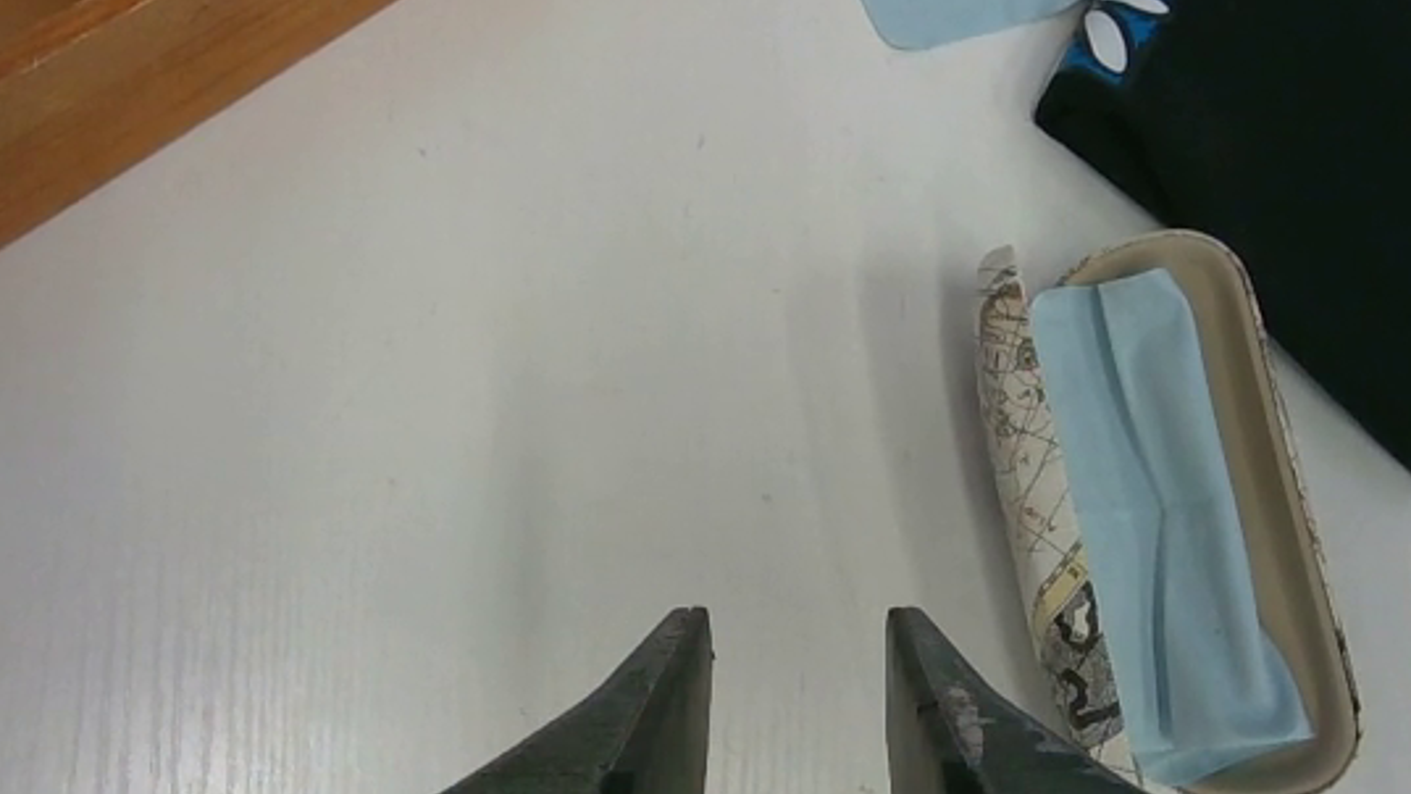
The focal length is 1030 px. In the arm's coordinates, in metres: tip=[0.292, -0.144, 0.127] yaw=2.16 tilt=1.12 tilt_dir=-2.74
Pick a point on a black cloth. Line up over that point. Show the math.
Black cloth: at (1367, 90)
Spot straight below the gripper: (635, 664)
Offset right in the picture ≈ 0.239 m
Offset up in the picture ≈ 0.194 m
Picture right, in the arm's axes = (cos(yaw), sin(yaw)) = (cos(2.16), sin(2.16)) = (-0.556, 0.831)
Picture up, in the arm's axes = (-sin(yaw), cos(yaw)) = (-0.831, -0.556)
Move = offset right × picture right + offset up × picture up = 0.239 × (-0.556, 0.831) + 0.194 × (-0.831, -0.556) = (-0.294, 0.091) m
Goal = tip + move = (0.292, -0.144) + (-0.294, 0.091) = (-0.002, -0.053) m
Distance to move = √((-0.294)² + 0.091²) = 0.308 m
Lined up already (within 0.02 m)? 0.308 ≥ 0.02, so no
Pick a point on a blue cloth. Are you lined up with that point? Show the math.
Blue cloth: at (1209, 698)
Spot straight below the gripper: (635, 664)
Offset right in the picture ≈ 0.149 m
Offset up in the picture ≈ -0.009 m
Picture right, in the arm's axes = (cos(yaw), sin(yaw)) = (cos(2.16), sin(2.16)) = (-0.556, 0.831)
Picture up, in the arm's axes = (-sin(yaw), cos(yaw)) = (-0.831, -0.556)
Move = offset right × picture right + offset up × picture up = 0.149 × (-0.556, 0.831) + (-0.009) × (-0.831, -0.556) = (-0.075, 0.129) m
Goal = tip + move = (0.292, -0.144) + (-0.075, 0.129) = (0.217, -0.015) m
Distance to move = √((-0.075)² + 0.129²) = 0.149 m
Lined up (within 0.02 m)? 0.149 ≥ 0.02, so no
